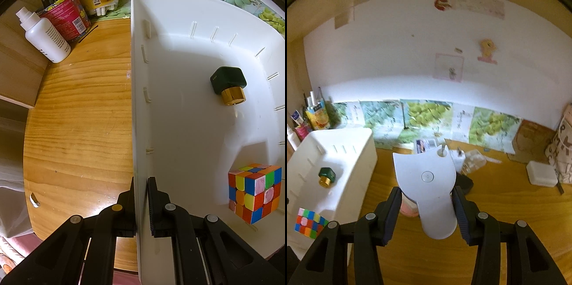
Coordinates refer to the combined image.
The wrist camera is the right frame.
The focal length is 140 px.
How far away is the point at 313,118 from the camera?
390 mm

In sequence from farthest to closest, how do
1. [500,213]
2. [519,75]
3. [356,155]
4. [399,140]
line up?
1. [399,140]
2. [356,155]
3. [519,75]
4. [500,213]

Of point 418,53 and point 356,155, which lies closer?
point 418,53

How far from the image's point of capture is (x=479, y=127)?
0.43 metres

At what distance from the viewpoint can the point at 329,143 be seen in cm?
34.1

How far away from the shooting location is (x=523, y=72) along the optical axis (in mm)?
277

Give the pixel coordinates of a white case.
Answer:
(541, 173)

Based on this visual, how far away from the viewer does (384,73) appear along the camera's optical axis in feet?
1.20

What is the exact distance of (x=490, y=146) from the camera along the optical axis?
1.372ft

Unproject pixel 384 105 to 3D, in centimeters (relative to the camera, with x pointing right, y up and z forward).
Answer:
(-15.0, 12.9, 43.2)

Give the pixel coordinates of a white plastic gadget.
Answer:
[427,186]

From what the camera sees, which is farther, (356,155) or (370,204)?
(356,155)

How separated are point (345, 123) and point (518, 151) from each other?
2.304 feet

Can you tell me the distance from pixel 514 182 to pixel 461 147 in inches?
7.64

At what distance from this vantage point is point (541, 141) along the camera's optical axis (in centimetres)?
39.6

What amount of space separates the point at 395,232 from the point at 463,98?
15.18 inches

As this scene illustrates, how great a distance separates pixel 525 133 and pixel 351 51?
2.159ft

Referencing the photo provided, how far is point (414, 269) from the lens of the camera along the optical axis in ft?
0.53

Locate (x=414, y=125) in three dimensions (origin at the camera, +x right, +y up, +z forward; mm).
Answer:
(-53, 60, 476)
